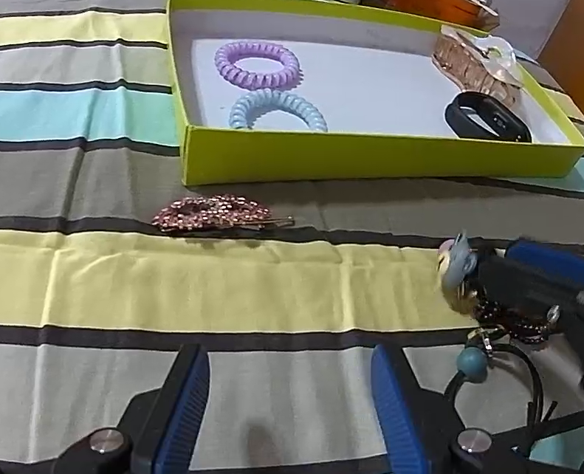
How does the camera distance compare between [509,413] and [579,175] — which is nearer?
[509,413]

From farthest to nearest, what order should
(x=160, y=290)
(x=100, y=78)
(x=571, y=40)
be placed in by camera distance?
(x=571, y=40) → (x=100, y=78) → (x=160, y=290)

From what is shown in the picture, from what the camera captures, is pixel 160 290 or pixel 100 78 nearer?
pixel 160 290

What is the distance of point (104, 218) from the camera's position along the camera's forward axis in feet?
0.610

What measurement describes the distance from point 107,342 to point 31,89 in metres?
0.169

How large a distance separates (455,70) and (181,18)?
213 mm

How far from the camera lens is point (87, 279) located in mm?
168

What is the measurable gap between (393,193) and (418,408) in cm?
16.0

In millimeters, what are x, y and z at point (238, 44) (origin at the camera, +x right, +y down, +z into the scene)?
(-35, -127, 280)

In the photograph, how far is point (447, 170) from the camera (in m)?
0.251

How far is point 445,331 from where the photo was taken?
0.193 meters

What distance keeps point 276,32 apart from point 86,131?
16.2 centimetres

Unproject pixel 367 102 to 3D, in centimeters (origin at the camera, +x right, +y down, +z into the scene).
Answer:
(4.9, -8.8, 28.4)

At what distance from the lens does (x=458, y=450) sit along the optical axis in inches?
3.03

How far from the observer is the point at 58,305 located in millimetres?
158

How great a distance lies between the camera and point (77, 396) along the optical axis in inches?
5.50

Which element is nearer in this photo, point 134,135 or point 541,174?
point 134,135

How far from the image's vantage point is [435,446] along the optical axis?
80 mm

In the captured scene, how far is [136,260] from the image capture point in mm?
178

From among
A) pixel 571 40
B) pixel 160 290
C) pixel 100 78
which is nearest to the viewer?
pixel 160 290

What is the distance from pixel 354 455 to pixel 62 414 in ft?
0.343

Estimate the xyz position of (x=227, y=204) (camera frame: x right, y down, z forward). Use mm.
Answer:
(-29, -14, 202)

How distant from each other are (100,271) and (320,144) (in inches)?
4.40
